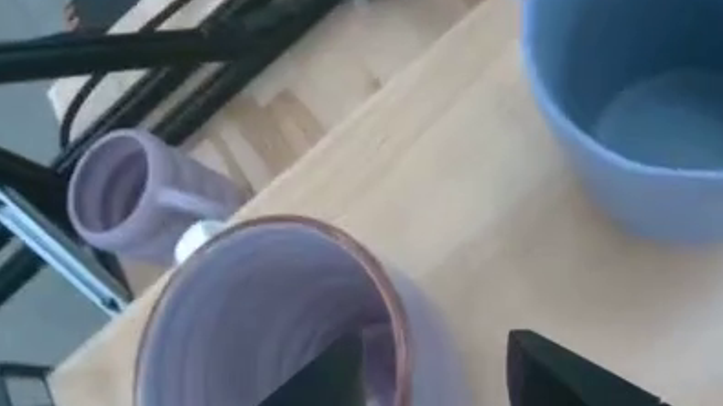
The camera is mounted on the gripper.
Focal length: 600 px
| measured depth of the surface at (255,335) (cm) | 20.3 |
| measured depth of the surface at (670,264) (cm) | 21.6 |
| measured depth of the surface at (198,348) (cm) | 18.4 |
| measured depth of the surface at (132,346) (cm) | 30.5 |
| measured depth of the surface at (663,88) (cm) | 23.3 |
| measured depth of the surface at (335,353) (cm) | 9.3 |
